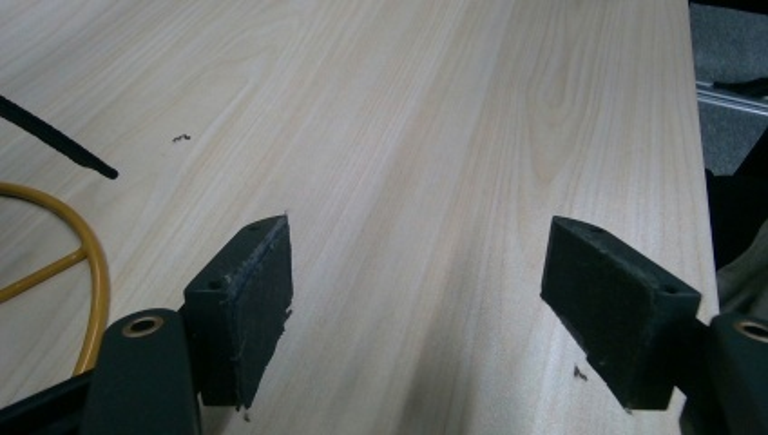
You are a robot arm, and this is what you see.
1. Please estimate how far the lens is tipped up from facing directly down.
About 32°
